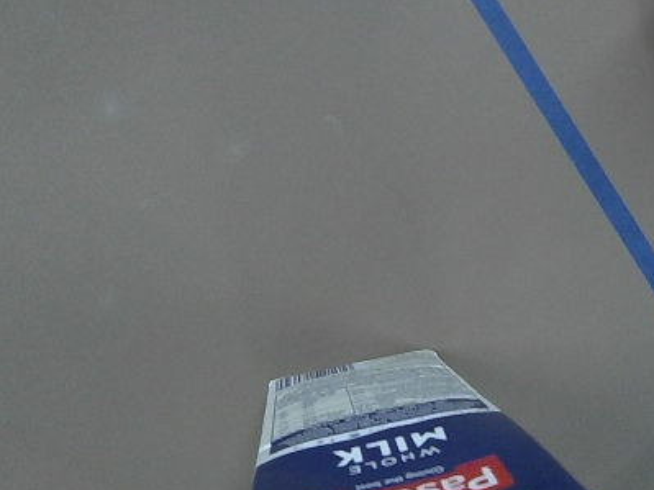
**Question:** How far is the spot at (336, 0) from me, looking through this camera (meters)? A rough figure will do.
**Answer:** Looks like 0.31 meters.

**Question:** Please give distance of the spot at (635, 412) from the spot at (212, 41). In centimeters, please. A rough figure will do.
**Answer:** About 24 centimeters, straight-line.

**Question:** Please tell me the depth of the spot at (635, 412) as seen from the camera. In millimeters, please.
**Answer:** The depth is 328 millimeters.

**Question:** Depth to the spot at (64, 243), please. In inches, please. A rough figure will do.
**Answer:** 12 inches or so.

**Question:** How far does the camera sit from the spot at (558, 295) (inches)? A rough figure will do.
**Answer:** Maybe 13 inches.

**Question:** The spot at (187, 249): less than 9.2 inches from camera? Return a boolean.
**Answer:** false

